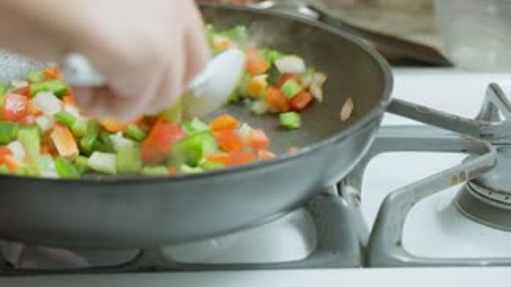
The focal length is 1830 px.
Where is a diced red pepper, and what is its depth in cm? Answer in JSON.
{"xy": [160, 142], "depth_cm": 102.7}
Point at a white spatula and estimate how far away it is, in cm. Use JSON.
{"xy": [197, 89], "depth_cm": 105.4}
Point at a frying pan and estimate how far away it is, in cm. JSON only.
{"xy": [128, 194], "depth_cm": 90.2}
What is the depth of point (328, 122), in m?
1.114
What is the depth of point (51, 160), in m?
1.022
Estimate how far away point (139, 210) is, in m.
0.908
